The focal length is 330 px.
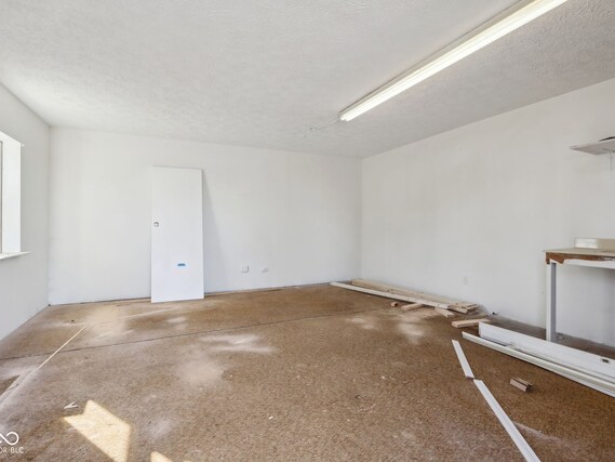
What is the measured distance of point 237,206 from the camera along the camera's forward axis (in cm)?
613

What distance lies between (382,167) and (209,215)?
350 cm

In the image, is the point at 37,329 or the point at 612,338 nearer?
the point at 612,338

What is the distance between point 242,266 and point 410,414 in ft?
14.8

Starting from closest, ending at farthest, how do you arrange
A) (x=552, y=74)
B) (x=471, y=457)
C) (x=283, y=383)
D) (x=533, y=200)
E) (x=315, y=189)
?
(x=471, y=457) < (x=283, y=383) < (x=552, y=74) < (x=533, y=200) < (x=315, y=189)

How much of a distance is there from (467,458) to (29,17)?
4.00 m

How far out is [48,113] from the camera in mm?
4443

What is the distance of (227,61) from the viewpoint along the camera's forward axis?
2.99 meters

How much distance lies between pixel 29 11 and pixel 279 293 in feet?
15.2

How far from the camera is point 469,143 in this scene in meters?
4.69

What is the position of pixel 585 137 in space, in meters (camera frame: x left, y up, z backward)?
(-2.99, 1.00, -3.40)

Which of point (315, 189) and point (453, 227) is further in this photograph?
point (315, 189)

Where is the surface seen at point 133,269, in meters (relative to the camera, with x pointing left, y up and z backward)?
(2.83, -0.63, -5.44)

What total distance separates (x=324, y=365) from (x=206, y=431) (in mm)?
1177

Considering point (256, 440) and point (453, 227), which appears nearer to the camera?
point (256, 440)

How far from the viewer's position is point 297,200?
663 cm

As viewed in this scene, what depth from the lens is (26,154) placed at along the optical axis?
4.22 metres

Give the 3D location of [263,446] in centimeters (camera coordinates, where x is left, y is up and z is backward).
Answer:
(25, -121, -185)

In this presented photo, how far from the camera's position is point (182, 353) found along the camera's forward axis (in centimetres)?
321

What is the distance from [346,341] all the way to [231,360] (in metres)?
1.20

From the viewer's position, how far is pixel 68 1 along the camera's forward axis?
2.23m

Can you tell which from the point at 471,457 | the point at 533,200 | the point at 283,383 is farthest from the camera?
the point at 533,200

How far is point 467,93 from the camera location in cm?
359
